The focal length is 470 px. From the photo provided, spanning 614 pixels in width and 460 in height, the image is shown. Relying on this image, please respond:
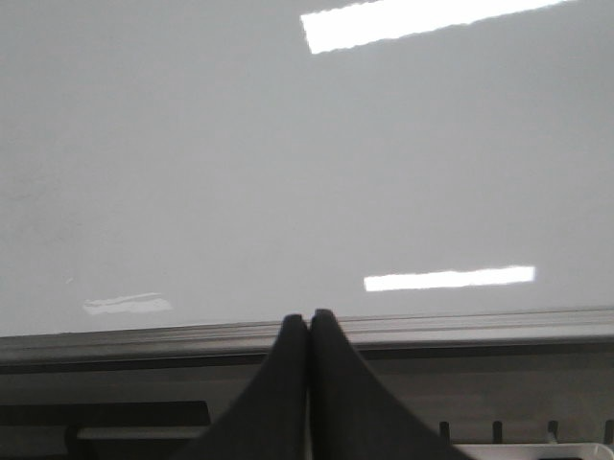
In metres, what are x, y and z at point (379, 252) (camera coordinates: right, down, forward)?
(0.046, 0.022, 0.316)

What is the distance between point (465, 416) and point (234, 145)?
0.273m

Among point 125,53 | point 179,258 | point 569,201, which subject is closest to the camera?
point 569,201

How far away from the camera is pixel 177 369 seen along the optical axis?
34.4 centimetres

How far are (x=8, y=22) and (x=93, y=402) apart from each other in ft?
1.131

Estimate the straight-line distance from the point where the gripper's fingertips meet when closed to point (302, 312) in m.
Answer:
0.205

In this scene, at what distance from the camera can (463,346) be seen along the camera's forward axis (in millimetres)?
292

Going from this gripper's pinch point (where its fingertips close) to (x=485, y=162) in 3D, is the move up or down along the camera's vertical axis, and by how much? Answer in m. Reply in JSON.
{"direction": "up", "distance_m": 0.070}

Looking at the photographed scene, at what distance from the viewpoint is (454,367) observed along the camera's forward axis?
327 millimetres

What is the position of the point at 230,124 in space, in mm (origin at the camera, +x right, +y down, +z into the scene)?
(-61, -73, 358)

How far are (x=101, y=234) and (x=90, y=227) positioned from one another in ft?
0.037

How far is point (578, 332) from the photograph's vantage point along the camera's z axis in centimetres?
28.1

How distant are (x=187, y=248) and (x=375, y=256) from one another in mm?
138

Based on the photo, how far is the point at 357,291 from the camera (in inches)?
12.39

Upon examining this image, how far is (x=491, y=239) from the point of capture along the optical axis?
0.302m

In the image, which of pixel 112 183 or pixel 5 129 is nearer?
pixel 112 183

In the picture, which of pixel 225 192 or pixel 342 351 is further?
pixel 225 192

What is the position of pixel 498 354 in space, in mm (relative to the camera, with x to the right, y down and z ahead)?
(119, 85, 300)

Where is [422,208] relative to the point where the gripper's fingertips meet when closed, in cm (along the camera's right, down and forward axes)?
(7.4, -4.0, 19.8)

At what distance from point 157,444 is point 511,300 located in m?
0.327

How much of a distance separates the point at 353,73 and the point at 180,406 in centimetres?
30.4

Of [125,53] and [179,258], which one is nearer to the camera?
[179,258]

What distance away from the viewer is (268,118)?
352 millimetres

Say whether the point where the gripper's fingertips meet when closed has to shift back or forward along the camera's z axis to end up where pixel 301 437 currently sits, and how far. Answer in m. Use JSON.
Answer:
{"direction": "back", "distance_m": 0.051}

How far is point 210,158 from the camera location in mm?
356

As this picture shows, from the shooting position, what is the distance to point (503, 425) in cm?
36.4

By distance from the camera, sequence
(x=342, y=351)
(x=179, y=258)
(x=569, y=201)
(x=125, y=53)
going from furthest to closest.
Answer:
(x=125, y=53)
(x=179, y=258)
(x=569, y=201)
(x=342, y=351)
